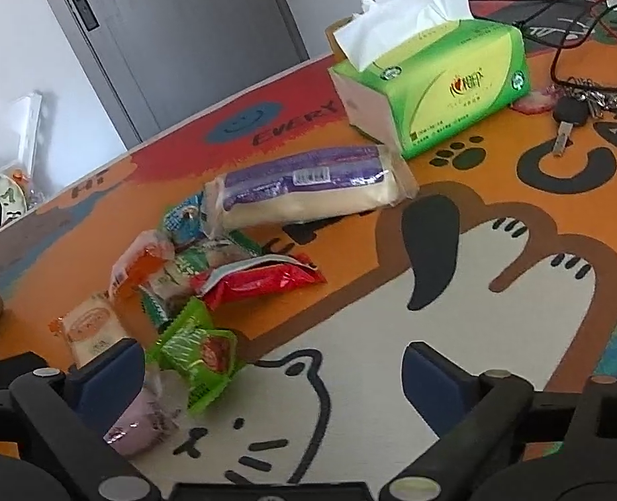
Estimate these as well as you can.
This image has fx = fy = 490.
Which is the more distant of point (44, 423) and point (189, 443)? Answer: point (189, 443)
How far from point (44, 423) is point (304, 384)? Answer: about 16.8 centimeters
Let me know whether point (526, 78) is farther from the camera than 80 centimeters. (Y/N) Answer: N
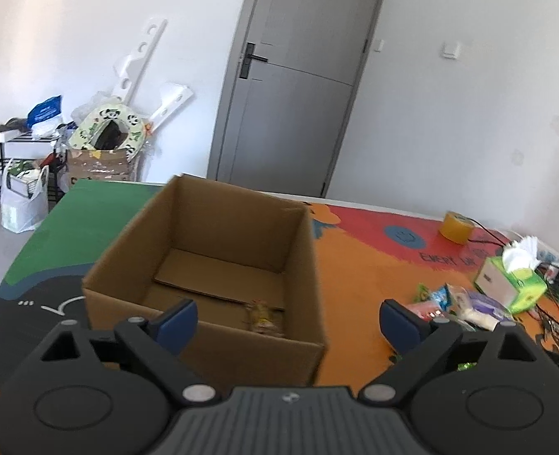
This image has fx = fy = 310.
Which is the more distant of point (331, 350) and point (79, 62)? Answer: point (79, 62)
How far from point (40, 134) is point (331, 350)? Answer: about 199.5 centimeters
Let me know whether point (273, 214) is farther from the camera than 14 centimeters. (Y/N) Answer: Y
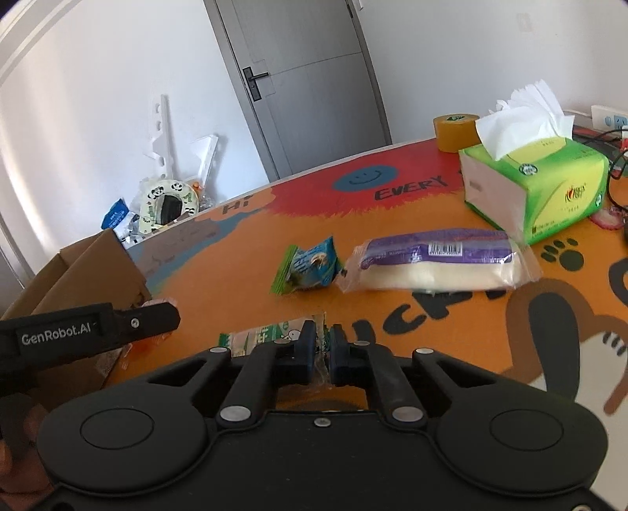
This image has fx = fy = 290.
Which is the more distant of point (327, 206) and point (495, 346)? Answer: point (327, 206)
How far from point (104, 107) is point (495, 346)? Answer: about 228.0 centimeters
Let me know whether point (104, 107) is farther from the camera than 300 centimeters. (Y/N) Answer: N
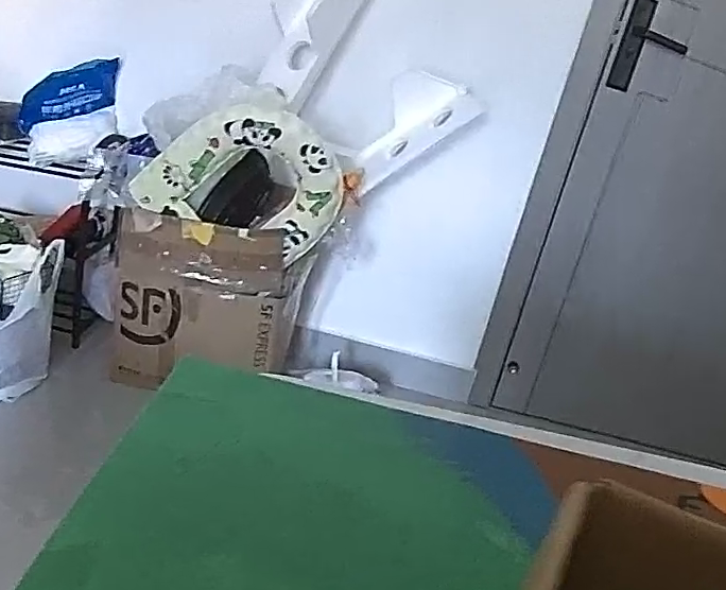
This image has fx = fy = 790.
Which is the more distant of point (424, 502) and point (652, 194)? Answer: point (652, 194)
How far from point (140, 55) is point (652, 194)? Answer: about 129.5 centimeters
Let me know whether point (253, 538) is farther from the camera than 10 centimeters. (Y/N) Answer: Y
